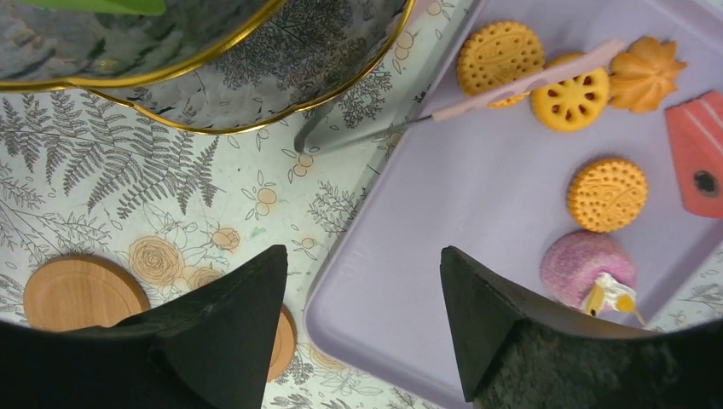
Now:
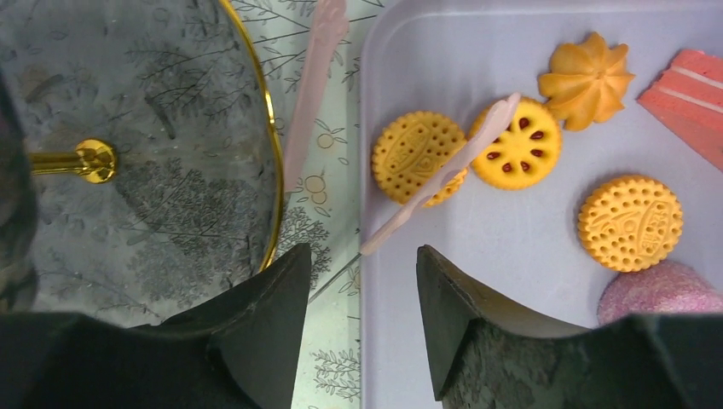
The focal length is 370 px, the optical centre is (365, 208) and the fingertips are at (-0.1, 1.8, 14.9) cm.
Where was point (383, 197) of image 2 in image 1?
[455, 80]
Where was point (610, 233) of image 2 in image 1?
[593, 194]
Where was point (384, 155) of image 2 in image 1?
[479, 44]
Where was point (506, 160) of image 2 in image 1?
[559, 102]
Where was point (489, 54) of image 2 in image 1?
[597, 13]
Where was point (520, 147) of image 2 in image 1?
[574, 98]
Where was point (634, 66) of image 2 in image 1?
[681, 83]
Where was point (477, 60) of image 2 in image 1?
[587, 12]
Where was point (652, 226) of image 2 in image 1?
[621, 204]
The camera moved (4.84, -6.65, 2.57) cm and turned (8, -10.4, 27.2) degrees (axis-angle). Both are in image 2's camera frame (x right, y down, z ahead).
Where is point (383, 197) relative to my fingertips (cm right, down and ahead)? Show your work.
Same point in image 1: (455, 80)
Lens distortion: small
Without the rotation = (455, 80) rotated by (-8, 10.4, -27.2) degrees = (463, 87)
Disparity in y = 87 - 197 = -110 px
Pixels from centre = 87 - 208 = -121 px
Depth = (focal length × move down - pixels from centre × move ahead) / disparity = (370 × (-6.65) - (-121) × 2.57) / (-110) = (-2460.5 - (-310.97)) / (-110) = -2149.53 / (-110) = 19.5 cm
Right of the camera = (x - centre x) × depth / focal length = (383 - 365) × 19.5 / 370 = 0.9 cm
Down from the camera = (y - centre y) × depth / focal length = (197 - 208) × 19.5 / 370 = -0.6 cm
Offset = (right, down, depth) - fingertips = (0.9, -0.6, 19.5) - (-0.1, 1.8, 14.9) = (1.0, -2.4, 4.6) cm
Is that point where the fingertips would close? no
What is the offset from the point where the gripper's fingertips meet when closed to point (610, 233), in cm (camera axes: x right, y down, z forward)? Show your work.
Same point in image 1: (593, 194)
Lens distortion: small
Without the rotation = (593, 194) rotated by (-8, 10.4, -27.2) degrees = (666, 113)
Disparity in y = 113 - 233 = -120 px
Pixels from centre = 113 - 208 = -95 px
Depth = (focal length × move down - pixels from centre × move ahead) / disparity = (370 × (-6.65) - (-95) × 2.57) / (-120) = (-2460.5 - (-244.15)) / (-120) = -2216.35 / (-120) = 18.5 cm
Right of the camera ≈ 12.4 cm
Down from the camera ≈ 1.2 cm
Offset = (right, down, depth) - fingertips = (12.4, 1.2, 18.5) - (-0.1, 1.8, 14.9) = (12.5, -0.6, 3.6) cm
Is that point where the fingertips would close? no
